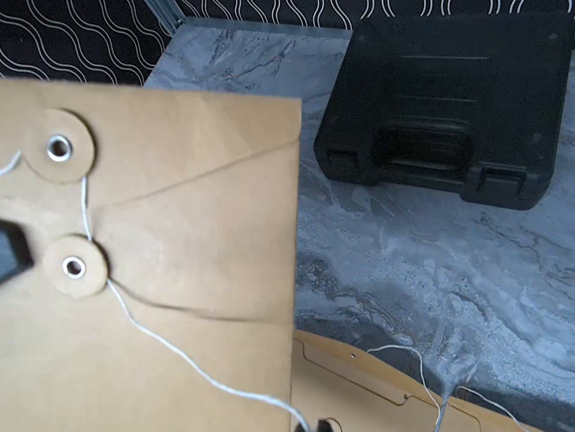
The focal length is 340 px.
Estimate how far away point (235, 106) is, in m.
0.123
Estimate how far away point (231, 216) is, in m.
0.129
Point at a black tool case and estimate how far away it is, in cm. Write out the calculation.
Location: (445, 110)
Opposite edges: (336, 80), (561, 114)
Span in pixels = √((561 − 336)² + (114 − 80)²) = 228 px
True span ≈ 23.1 cm
Distance from the camera = focal length × true span ÷ span in pixels = 340 × 23.1 ÷ 228 = 34.4 cm
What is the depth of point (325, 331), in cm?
37.2
